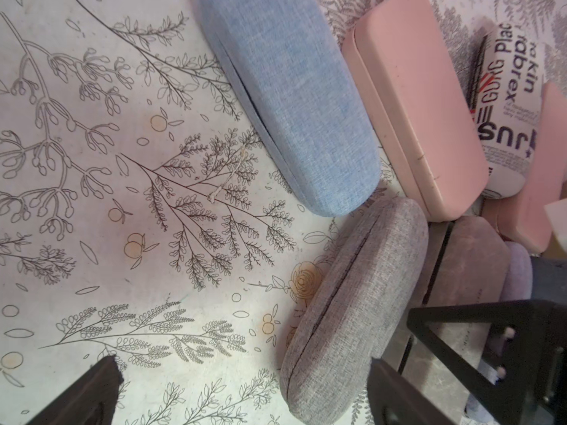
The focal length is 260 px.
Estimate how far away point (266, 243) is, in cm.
17.6
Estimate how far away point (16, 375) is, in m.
0.126
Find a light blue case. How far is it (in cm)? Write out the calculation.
Pixel: (272, 42)
Edge pixels: (246, 112), (345, 63)
Span in pixels = √((345 − 246)² + (112 − 63)²) = 110 px
True span ≈ 6.4 cm
Depth = focal length × true span / span in pixels = 260 × 6.4 / 110 = 15.1 cm
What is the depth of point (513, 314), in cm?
15.0
